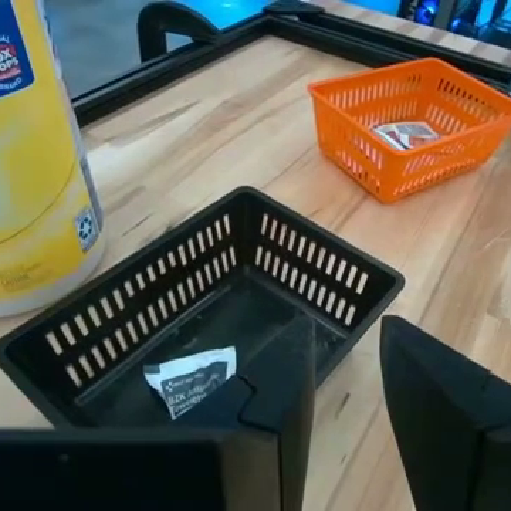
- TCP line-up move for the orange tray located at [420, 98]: Right: 10 centimeters, then up: 5 centimeters
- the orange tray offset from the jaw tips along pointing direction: 39 centimeters
